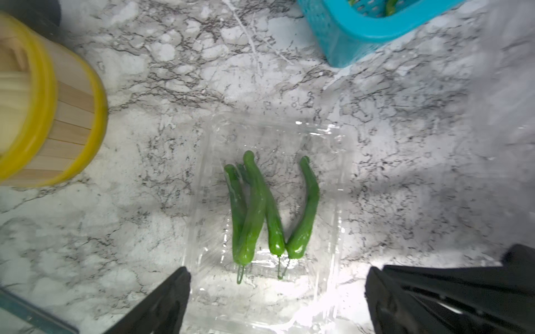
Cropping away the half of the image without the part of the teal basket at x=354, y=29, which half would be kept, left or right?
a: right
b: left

a: right

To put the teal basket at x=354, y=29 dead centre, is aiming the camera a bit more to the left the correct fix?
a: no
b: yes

a: no

